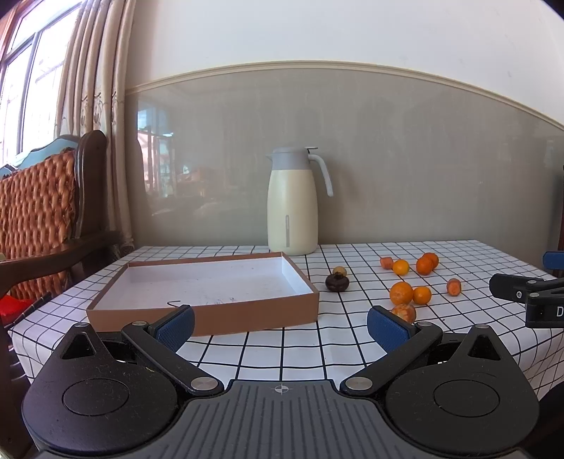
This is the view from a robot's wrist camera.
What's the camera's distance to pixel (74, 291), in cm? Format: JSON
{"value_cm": 43.0}

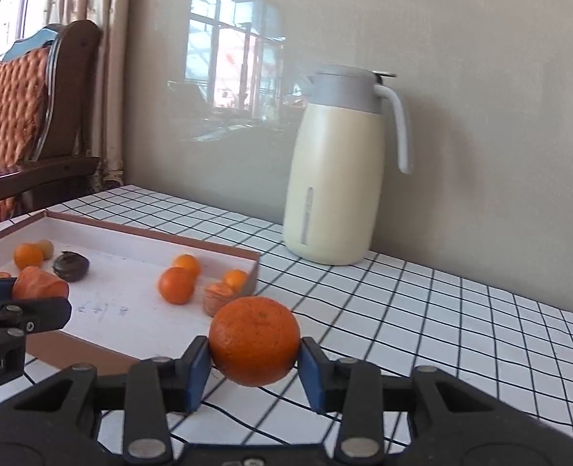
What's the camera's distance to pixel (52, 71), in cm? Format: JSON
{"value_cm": 62.9}

